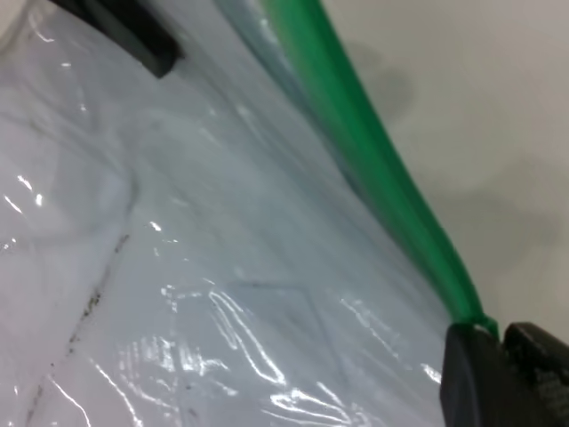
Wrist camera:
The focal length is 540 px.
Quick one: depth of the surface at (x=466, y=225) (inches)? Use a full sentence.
Measured from the camera, the surface at (x=466, y=225) is 7.8 inches away.

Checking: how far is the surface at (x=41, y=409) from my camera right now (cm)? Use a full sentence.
From where the picture was taken, the surface at (x=41, y=409) is about 22.8 centimeters away.

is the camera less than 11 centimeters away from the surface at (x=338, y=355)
No

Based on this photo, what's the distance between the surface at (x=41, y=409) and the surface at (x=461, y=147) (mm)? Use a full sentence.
The surface at (x=41, y=409) and the surface at (x=461, y=147) sit about 202 millimeters from each other.

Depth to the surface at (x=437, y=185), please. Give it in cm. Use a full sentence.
In this image, the depth of the surface at (x=437, y=185) is roughly 20.9 centimeters.

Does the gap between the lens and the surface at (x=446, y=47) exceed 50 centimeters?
No

